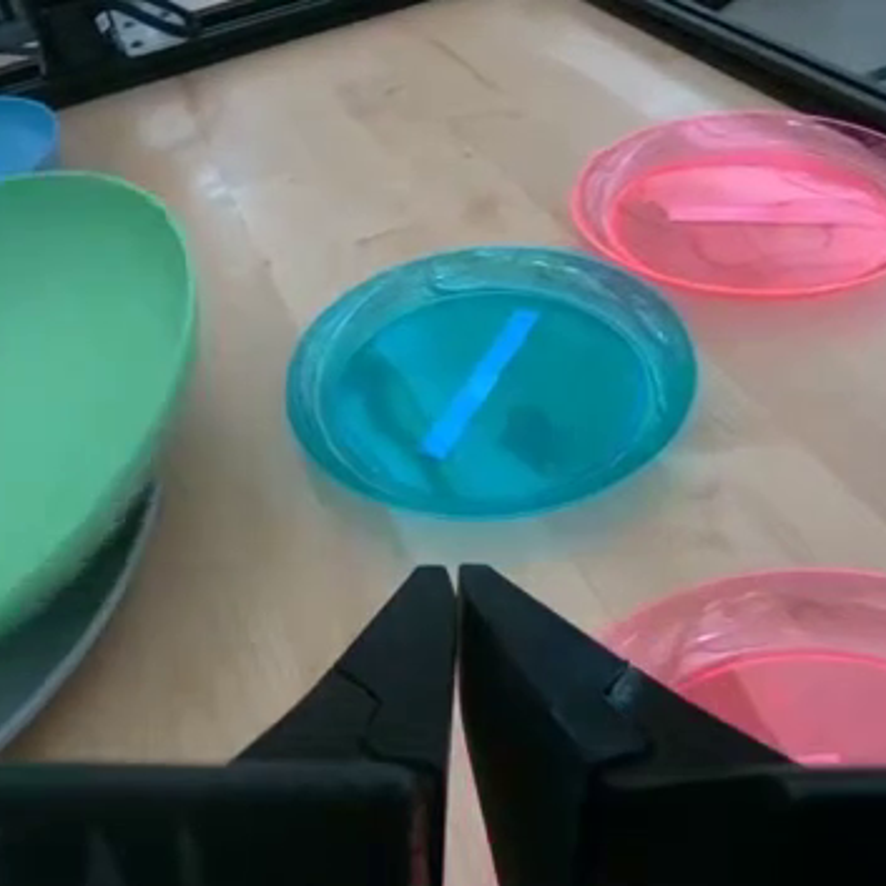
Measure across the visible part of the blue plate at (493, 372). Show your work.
True span ≈ 15.7 cm
Opposite edges: (289, 381), (696, 381)
Apparent span = 696 − 289 = 407 px
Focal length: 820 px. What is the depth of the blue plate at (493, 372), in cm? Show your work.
Distance from the camera = focal length × true span / apparent span = 820 × 15.7 / 407 = 31.6 cm
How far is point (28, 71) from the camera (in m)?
0.622
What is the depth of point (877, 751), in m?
0.206
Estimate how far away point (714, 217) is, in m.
0.383
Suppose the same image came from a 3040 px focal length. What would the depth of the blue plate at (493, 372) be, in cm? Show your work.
Distance from the camera = focal length × true span / apparent span = 3040 × 15.7 / 407 = 117.3 cm
